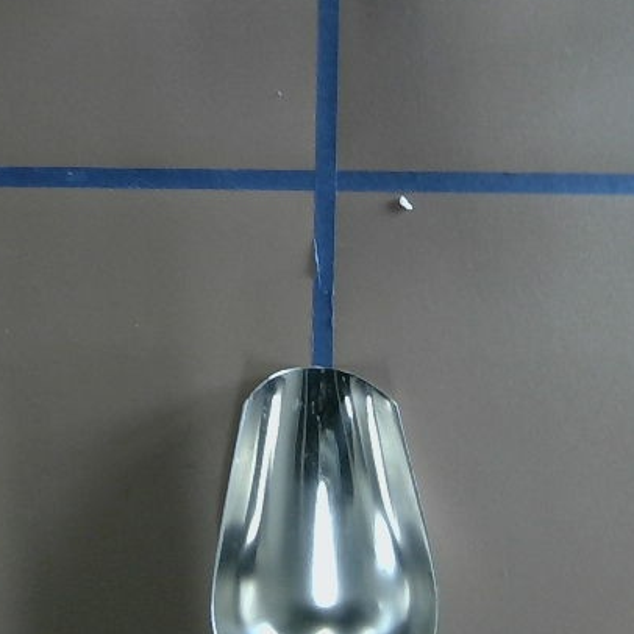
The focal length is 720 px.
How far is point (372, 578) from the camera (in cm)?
32.3
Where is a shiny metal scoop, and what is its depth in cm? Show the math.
Pixel: (324, 569)
Endpoints: (224, 515), (420, 515)
Size in the image = 420 - 224 = 196 px
Physical size ~ 9.0 cm
Distance from the camera = focal length * physical size / size in the image = 720 * 9.0 / 196 = 33.1 cm
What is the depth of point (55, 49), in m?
0.348
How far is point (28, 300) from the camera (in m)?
0.349
